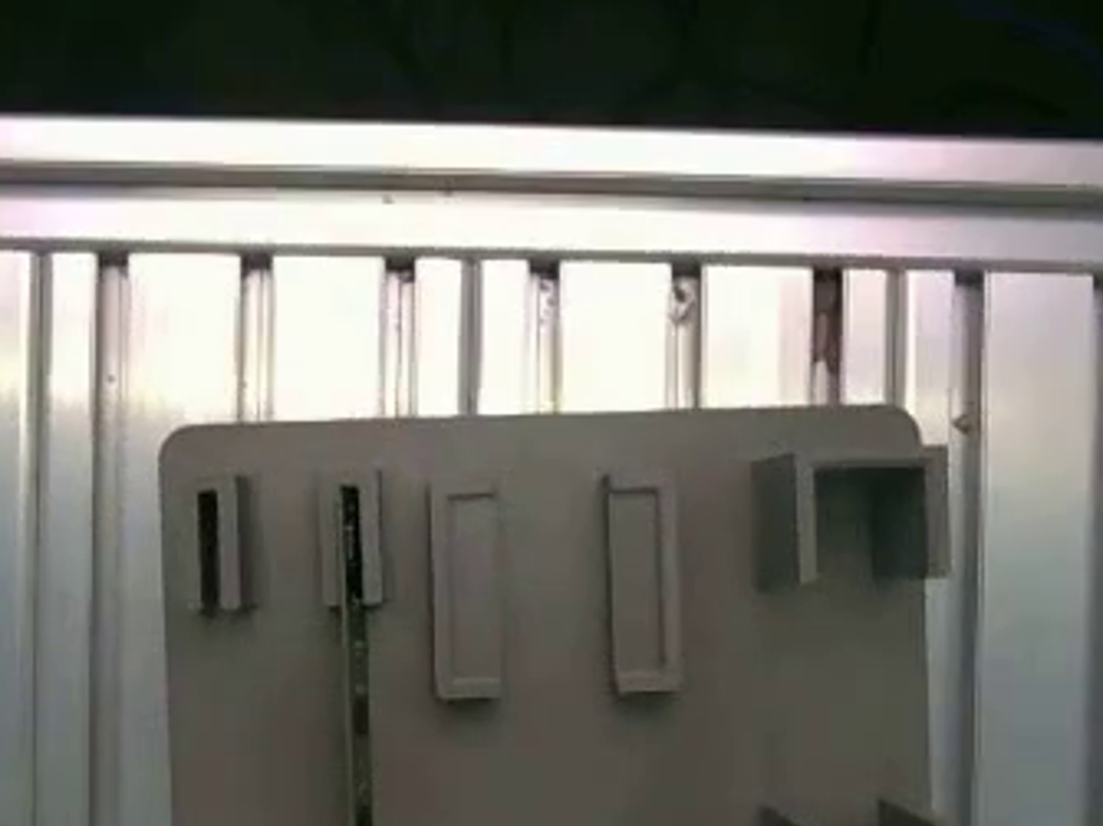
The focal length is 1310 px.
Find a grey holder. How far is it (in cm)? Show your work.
Position in the image: (600, 768)
Endpoints: (175, 816), (925, 795)
Span in pixels = sqrt((925 - 175)^2 + (816 - 795)^2) = 750 px
Physical span ≈ 20.5 cm
Depth = focal length * physical span / span in pixels = 1310 * 20.5 / 750 = 35.8 cm
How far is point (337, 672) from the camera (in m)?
0.353
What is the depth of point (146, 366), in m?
0.361
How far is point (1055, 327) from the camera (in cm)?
36.4
